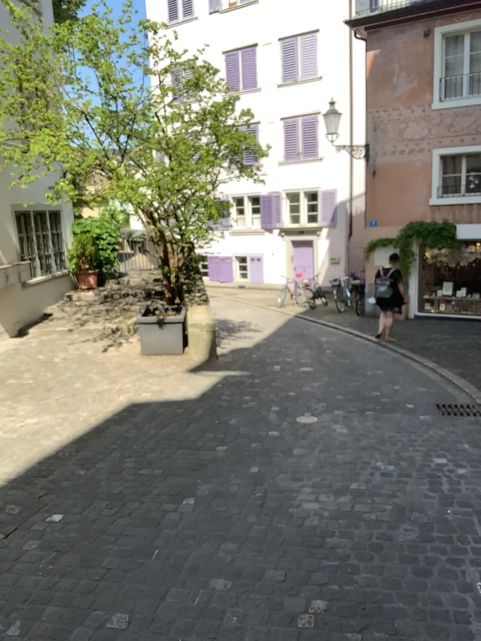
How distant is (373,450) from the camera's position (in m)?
4.02

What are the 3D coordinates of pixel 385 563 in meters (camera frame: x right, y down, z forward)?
(0.68, 1.16, 2.55)

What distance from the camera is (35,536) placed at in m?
2.97

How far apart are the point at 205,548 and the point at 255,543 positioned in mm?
258

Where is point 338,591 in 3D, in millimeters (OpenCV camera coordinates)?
(421, 1186, 2354)

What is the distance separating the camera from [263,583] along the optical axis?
2439 mm

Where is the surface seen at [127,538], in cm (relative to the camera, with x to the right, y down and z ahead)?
(-61, 118, 289)

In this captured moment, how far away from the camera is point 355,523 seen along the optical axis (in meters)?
2.94

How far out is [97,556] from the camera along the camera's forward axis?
2.73 meters

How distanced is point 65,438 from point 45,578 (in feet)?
6.91

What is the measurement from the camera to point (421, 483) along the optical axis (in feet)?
11.2

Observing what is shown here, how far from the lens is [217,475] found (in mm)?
3668

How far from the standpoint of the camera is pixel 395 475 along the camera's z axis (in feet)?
11.7

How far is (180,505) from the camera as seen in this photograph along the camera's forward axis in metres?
3.24

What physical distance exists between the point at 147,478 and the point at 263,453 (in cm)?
89
